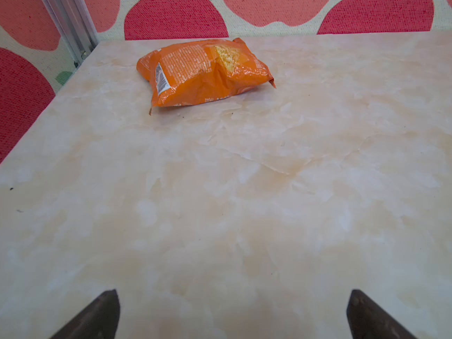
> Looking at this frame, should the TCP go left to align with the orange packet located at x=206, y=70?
Yep
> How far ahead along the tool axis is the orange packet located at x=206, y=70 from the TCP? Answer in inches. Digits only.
7.2
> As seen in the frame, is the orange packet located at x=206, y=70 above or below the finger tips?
Above
